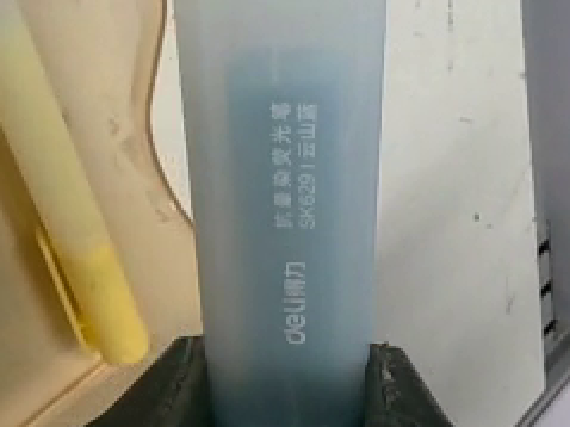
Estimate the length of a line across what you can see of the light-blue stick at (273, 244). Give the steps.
Actual span ≈ 2.3 cm
Edge pixels: (196, 244), (373, 244)
Span in the image = 373 - 196 = 177 px
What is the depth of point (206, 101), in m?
0.111
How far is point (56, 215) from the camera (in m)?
0.245
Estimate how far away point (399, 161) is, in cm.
38.0
